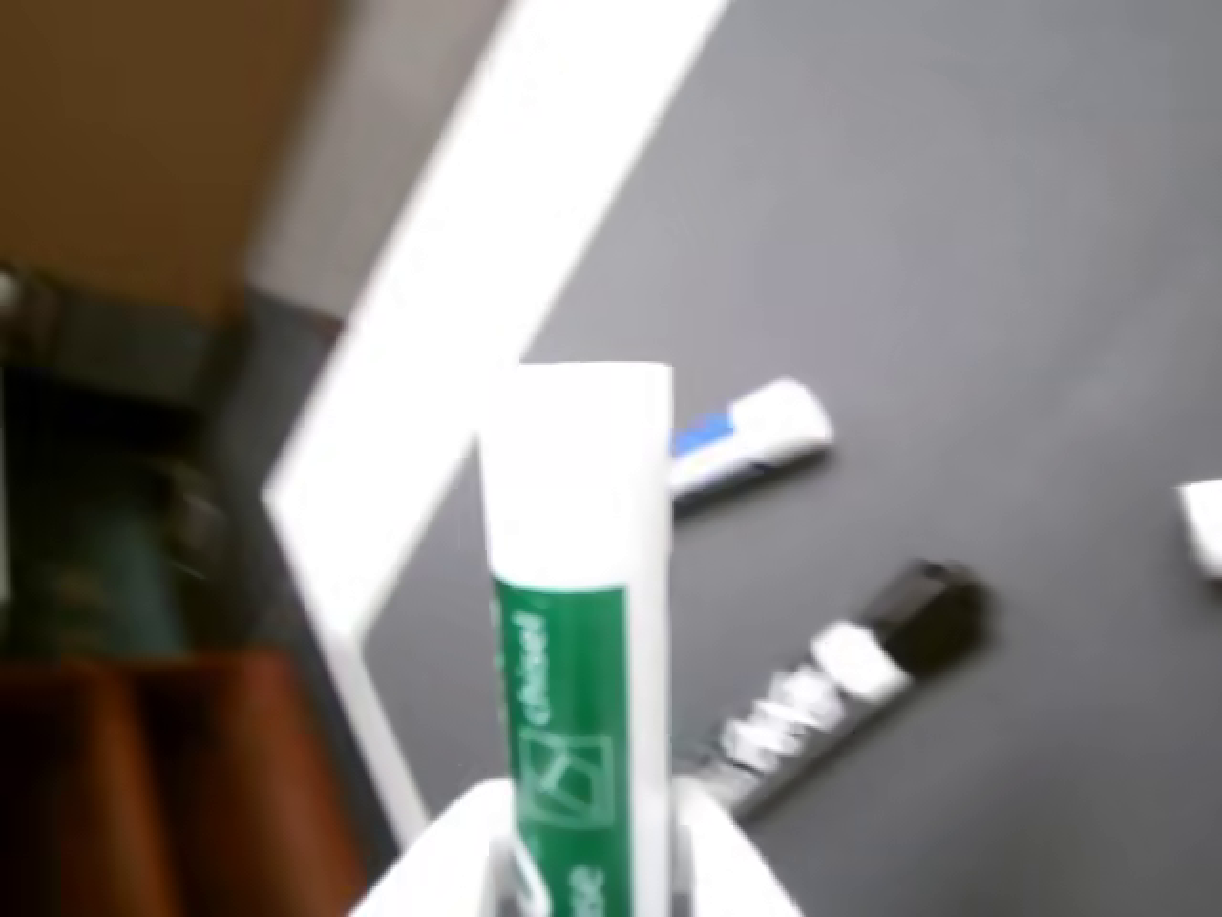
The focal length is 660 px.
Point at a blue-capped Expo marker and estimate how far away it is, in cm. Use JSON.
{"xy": [749, 434], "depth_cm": 17.3}
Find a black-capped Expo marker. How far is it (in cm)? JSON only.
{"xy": [860, 671], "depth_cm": 15.0}
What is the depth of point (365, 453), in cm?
30.8
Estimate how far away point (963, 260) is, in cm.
15.7
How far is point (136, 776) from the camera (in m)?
0.896
